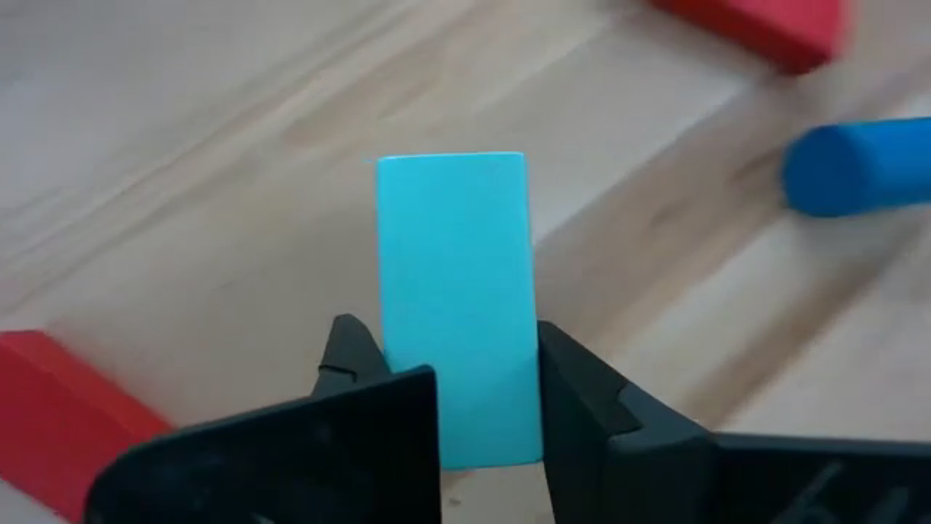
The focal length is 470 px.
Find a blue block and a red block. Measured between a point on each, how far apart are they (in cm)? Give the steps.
Blue block: at (454, 213), depth: about 9.0 cm
Red block: at (73, 421), depth: about 10.6 cm
Difference in the image plane: about 9.8 cm
Depth difference = 10.6 - 9.0 = 1.6 cm
Total distance = sqrt(difference in the image plane^2 + depth difference^2) = sqrt(9.8^2 + 1.6^2) = 9.9 cm
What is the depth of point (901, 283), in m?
0.17
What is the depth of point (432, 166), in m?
0.09
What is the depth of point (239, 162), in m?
0.13
